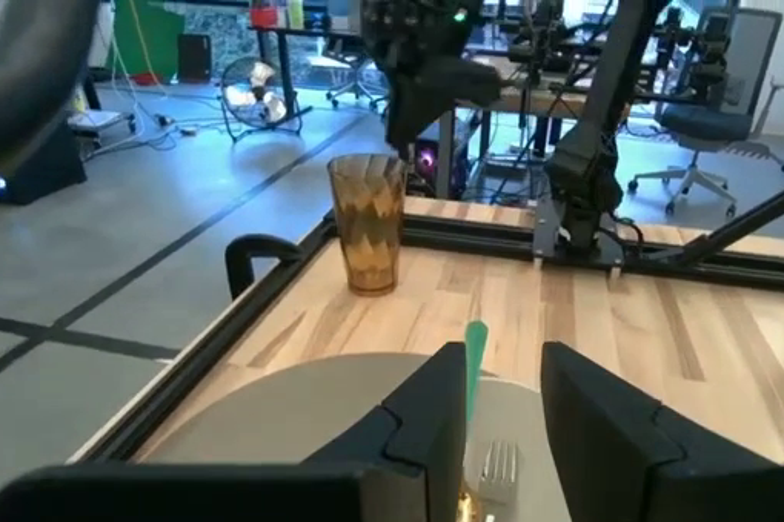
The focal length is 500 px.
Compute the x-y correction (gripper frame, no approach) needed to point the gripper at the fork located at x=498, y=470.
right 0.7 in, down 8.7 in
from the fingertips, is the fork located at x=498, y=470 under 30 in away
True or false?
true
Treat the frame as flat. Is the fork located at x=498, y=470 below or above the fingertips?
below
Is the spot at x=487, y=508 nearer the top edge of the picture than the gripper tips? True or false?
false
